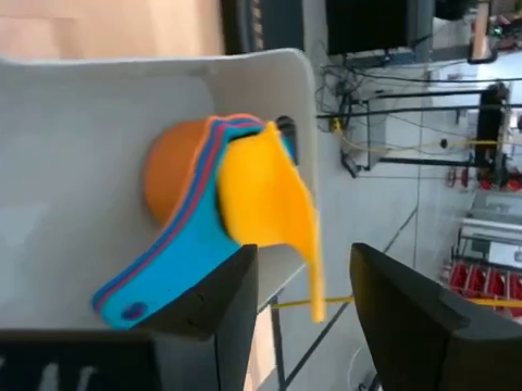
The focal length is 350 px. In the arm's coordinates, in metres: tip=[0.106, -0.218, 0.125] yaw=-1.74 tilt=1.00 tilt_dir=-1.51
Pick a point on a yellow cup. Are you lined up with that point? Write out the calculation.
Yellow cup: pixel (262, 189)
Where the gripper would land if it went straight down: (74, 207)
Gap right in the image ≈ 0.054 m
Gap up in the image ≈ 0.009 m
Image right, in the arm's axes = (cos(yaw), sin(yaw)) = (cos(-1.74), sin(-1.74)) = (-0.168, -0.986)
Image up, in the arm's axes = (-sin(yaw), cos(yaw)) = (0.986, -0.168)
Move = gap right * image right + gap up * image up = 0.054 * (-0.168, -0.986) + 0.009 * (0.986, -0.168) = (0.000, -0.055) m
Goal = tip + move = (0.106, -0.218) + (0.000, -0.055) = (0.106, -0.273) m
Length of the move = sqrt(0.000^2 + (-0.055)^2) = 0.055 m
Lined up (within 0.02 m)? 0.055 >= 0.02, so no
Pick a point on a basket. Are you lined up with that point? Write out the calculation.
Basket: pixel (51, 121)
Where the gripper would land if it went straight down: (74, 207)
Gap right in the image ≈ -0.006 m
Gap up in the image ≈ 0.044 m
Image right, in the arm's axes = (cos(yaw), sin(yaw)) = (cos(-1.74), sin(-1.74)) = (-0.168, -0.986)
Image up, in the arm's axes = (-sin(yaw), cos(yaw)) = (0.986, -0.168)
Move = gap right * image right + gap up * image up = -0.006 * (-0.168, -0.986) + 0.044 * (0.986, -0.168) = (0.044, -0.001) m
Goal = tip + move = (0.106, -0.218) + (0.044, -0.001) = (0.150, -0.219) m
Length of the move = sqrt(0.044^2 + (-0.001)^2) = 0.044 m
Lined up (within 0.02 m)? 0.044 >= 0.02, so no
